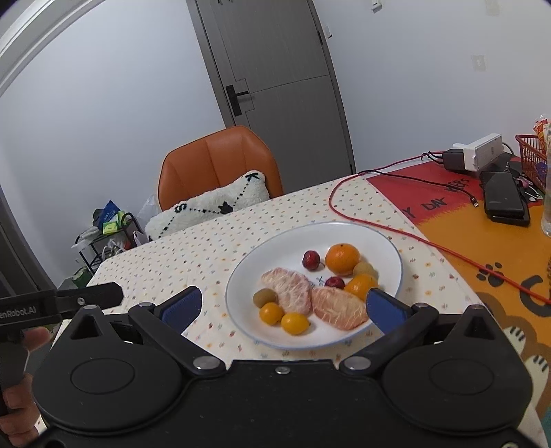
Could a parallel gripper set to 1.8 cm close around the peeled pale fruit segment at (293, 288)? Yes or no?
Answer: No
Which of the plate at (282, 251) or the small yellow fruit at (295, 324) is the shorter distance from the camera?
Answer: The small yellow fruit
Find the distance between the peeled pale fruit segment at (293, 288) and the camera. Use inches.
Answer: 11.5 in
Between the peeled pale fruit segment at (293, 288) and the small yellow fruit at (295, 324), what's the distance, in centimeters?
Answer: 5.2 cm
